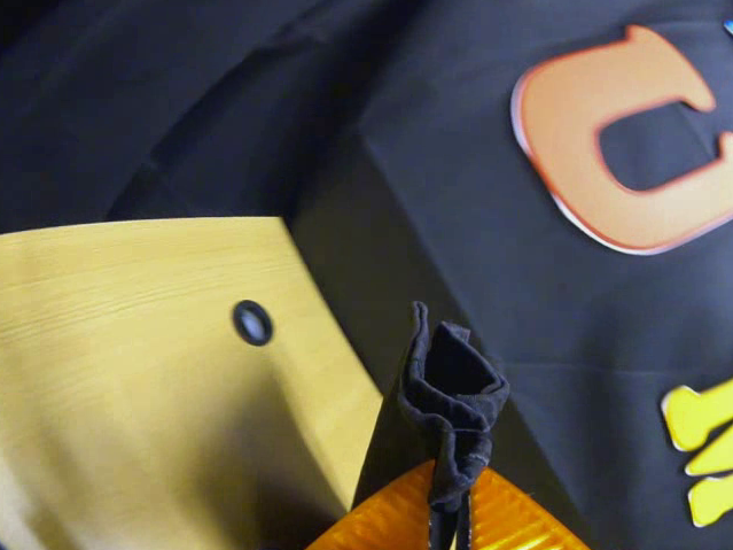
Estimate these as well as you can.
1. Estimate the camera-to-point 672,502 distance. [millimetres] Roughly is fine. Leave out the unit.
289
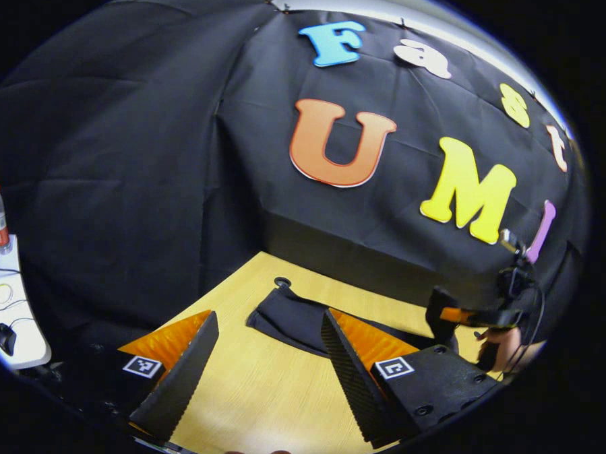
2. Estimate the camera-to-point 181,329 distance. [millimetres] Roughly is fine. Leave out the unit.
99
